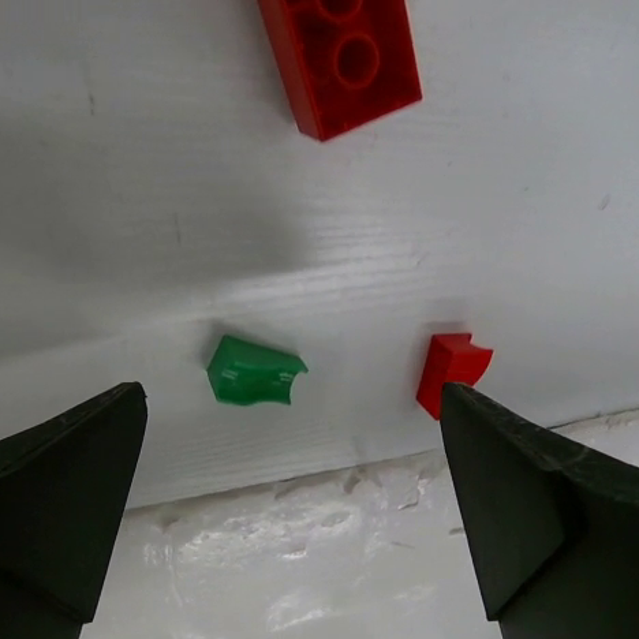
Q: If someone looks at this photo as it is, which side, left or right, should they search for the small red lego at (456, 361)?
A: Right.
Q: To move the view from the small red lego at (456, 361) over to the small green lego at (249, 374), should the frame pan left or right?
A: Left.
